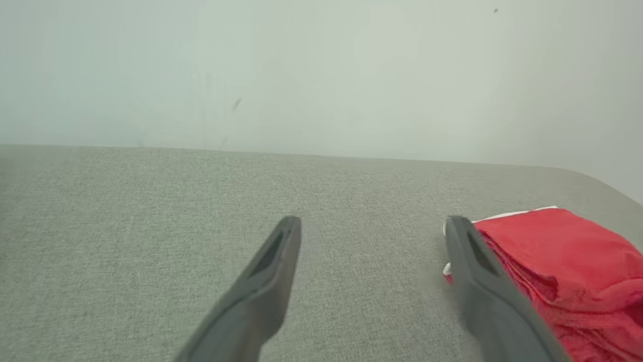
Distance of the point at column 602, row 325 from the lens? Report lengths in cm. 18.5 cm
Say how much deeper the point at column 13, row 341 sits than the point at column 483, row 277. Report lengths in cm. 11.0 cm
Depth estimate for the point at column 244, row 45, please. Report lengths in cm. 48.0 cm
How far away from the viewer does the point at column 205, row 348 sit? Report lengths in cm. 6.4 cm
